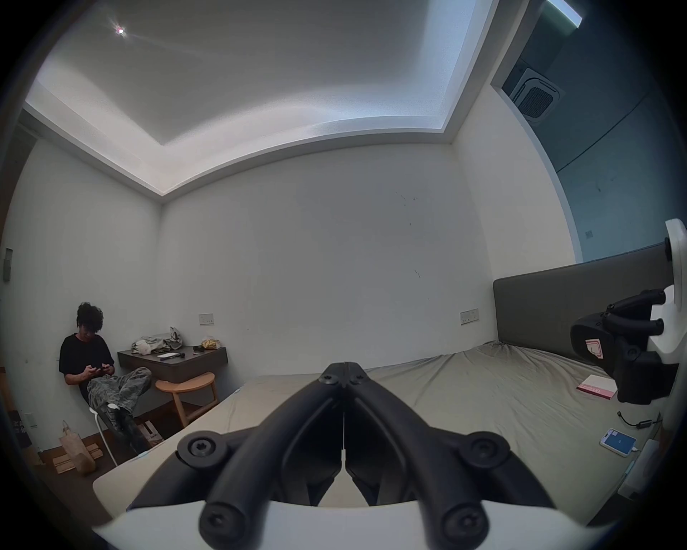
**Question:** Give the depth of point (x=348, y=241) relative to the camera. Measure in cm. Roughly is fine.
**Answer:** Approximately 151 cm.

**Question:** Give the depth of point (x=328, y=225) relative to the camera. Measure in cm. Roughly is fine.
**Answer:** Approximately 153 cm.

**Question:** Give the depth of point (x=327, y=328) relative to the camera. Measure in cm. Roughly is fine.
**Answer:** Approximately 144 cm.

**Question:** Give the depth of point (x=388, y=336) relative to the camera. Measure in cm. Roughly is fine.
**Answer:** Approximately 141 cm.

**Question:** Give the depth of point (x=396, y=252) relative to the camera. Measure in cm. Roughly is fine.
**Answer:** Approximately 147 cm.

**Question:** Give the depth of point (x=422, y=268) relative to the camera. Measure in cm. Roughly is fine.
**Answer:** Approximately 145 cm.

